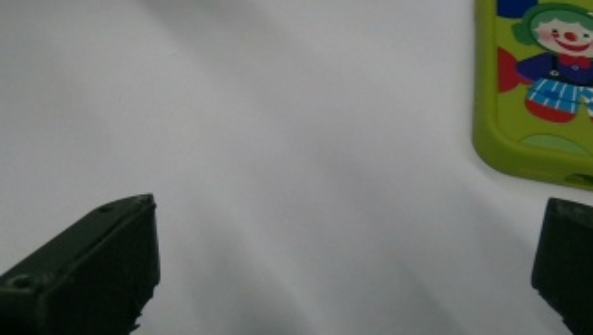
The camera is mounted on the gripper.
estimated 3D distance, the point at 53,33 to the point at 94,96 = 0.06m
nearer of the point at 53,33 and the point at 148,170 = the point at 148,170
depth reading for the point at 413,128 = 0.16m
distance from camera to the point at 94,96 = 0.17m
the point at 521,172 z-depth = 0.14m
the point at 109,110 observed depth = 0.17m
real distance the point at 521,172 to the point at 175,215 = 0.13m
depth at the point at 175,215 = 0.14m
